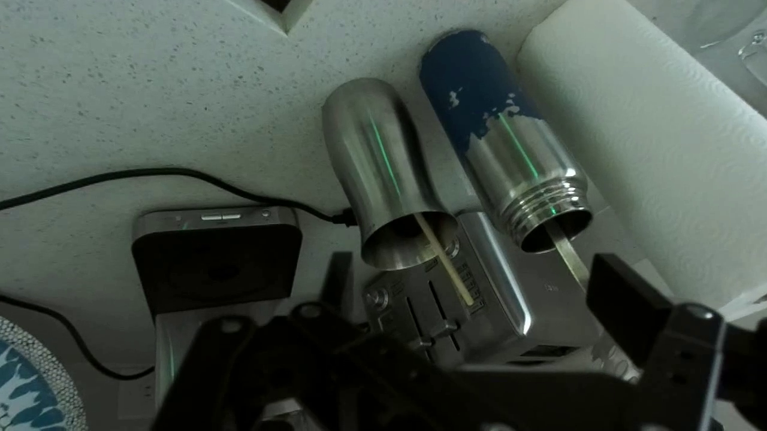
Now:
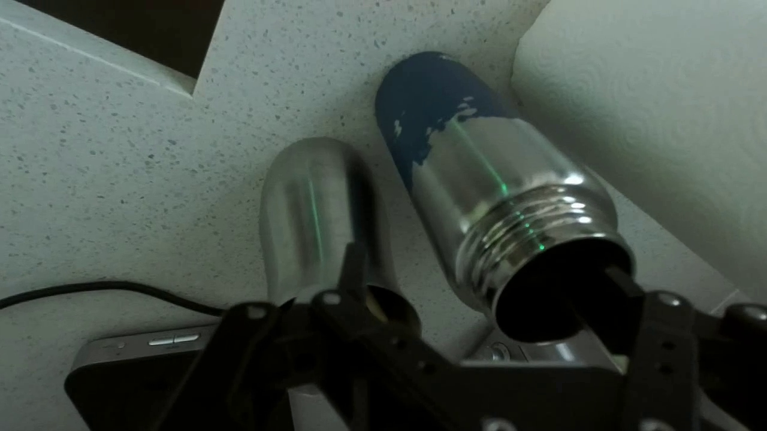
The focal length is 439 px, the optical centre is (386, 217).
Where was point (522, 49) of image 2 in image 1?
[533, 37]
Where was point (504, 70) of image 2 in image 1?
[515, 47]
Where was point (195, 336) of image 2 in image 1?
[238, 215]
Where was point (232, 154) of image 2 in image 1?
[303, 82]
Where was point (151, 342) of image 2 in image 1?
[203, 217]
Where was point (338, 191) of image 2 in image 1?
[400, 135]
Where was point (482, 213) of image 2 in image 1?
[523, 189]
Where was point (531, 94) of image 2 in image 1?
[532, 74]
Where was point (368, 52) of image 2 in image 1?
[428, 22]
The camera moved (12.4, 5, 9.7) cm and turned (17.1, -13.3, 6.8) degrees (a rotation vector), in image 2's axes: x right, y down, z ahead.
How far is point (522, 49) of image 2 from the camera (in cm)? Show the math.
Match in image 1: (533, 37)
Lens distortion: small
Without the rotation = (533, 37) rotated by (-17.1, 13.3, -6.8) degrees = (624, 145)
Parallax in x = 624 - 522 = 102 px
Pixels from centre = 624 - 386 = 238 px
Depth = (focal length × move right - pixels from centre × move ahead) / parallax = (439 × 12.4 - 238 × 9.7) / 102 = (5443.6 - 2308.6) / 102 = 3135 / 102 = 30.7 cm
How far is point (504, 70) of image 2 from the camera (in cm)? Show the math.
Match in image 1: (515, 47)
Lens distortion: small
Without the rotation = (515, 47) rotated by (-17.1, 13.3, -6.8) degrees = (607, 157)
Parallax in x = 607 - 504 = 103 px
Pixels from centre = 607 - 386 = 221 px
Depth = (focal length × move right - pixels from centre × move ahead) / parallax = (439 × 12.4 - 221 × 9.7) / 103 = (5443.6 - 2143.7) / 103 = 3299.9 / 103 = 32.0 cm
